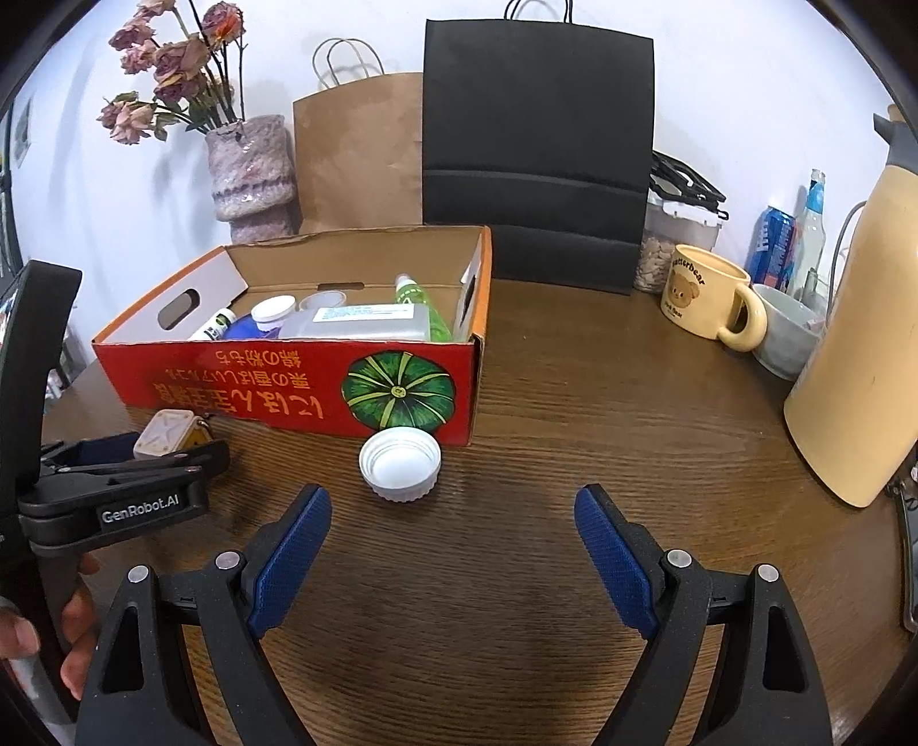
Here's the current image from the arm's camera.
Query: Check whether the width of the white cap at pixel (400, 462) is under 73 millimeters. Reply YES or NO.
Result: YES
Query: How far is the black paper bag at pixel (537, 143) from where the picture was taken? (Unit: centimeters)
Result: roughly 29.4 centimeters
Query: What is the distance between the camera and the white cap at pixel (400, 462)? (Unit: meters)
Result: roughly 0.169 meters
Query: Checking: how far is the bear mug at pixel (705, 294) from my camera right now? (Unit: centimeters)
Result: roughly 27.4 centimeters
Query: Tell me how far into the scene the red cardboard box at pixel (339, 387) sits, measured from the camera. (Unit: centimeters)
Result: roughly 17.2 centimeters
